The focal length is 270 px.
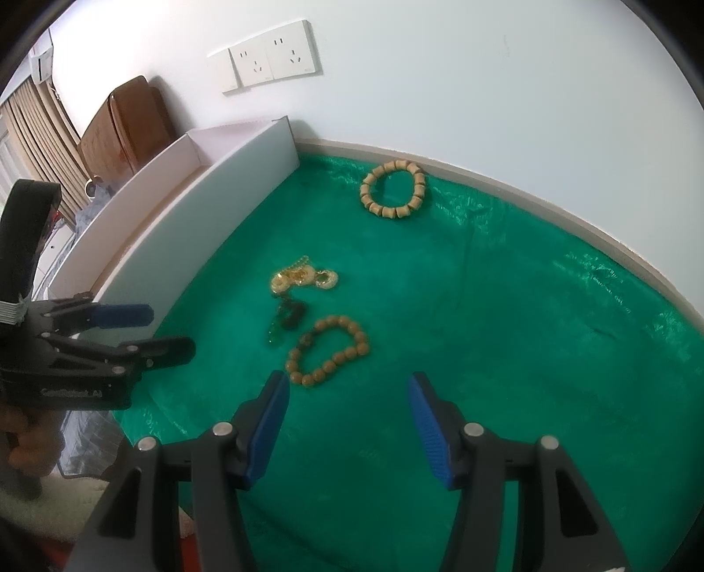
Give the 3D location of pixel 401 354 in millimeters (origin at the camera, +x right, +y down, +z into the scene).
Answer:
(49, 47, 238)

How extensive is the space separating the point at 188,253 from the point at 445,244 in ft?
1.054

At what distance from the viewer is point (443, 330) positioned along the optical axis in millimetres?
243

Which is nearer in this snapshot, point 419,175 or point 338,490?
point 338,490

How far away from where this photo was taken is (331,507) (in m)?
0.176

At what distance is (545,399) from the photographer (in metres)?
0.189

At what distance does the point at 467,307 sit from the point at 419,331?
0.187 feet

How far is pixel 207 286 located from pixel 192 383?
0.128 meters

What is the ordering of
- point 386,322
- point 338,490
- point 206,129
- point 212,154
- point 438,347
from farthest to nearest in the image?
point 212,154 > point 206,129 > point 386,322 > point 438,347 > point 338,490

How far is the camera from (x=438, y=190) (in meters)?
0.311

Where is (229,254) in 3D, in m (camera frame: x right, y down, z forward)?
(-0.159, -0.065, 0.338)

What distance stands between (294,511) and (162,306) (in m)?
0.286

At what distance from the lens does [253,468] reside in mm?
64

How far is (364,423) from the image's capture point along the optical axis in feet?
0.690

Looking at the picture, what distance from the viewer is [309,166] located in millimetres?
411

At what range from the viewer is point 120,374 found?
89 millimetres

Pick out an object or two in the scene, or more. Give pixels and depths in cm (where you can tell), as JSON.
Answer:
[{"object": "round-bead wooden bracelet", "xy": [328, 350]}, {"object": "block-bead wooden bracelet", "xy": [393, 190]}, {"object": "white box", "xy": [220, 194], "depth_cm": 31.4}]

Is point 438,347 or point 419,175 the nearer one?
point 438,347
